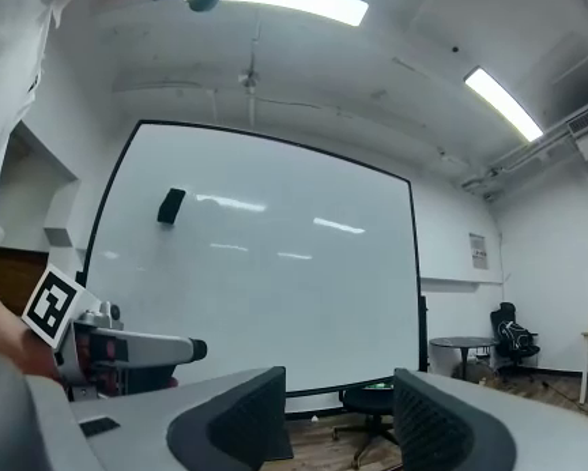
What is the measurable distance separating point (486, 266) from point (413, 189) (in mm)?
1855

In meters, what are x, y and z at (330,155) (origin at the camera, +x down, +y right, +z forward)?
(-0.347, 0.146, 0.868)

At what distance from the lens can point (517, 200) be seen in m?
2.336

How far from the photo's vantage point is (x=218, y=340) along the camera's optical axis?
55.9cm

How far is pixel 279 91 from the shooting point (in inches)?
83.31

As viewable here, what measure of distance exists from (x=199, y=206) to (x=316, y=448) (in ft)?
6.203

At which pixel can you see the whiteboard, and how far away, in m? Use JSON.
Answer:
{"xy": [270, 291], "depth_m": 0.636}

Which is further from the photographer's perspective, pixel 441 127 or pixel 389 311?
pixel 441 127

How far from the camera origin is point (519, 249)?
7.254 feet

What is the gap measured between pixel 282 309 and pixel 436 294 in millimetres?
2548

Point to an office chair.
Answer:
(370, 419)

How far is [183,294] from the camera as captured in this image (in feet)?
1.933

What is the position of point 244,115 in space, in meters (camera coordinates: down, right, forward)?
(-1.471, -0.640, 2.433)

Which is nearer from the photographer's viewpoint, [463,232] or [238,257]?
[238,257]

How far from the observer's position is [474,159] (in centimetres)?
243.6

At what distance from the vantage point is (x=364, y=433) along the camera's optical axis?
1.239 m

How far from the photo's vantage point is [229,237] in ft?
2.199

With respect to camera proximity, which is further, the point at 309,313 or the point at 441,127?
the point at 441,127

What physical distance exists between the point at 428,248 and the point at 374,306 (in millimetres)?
2212
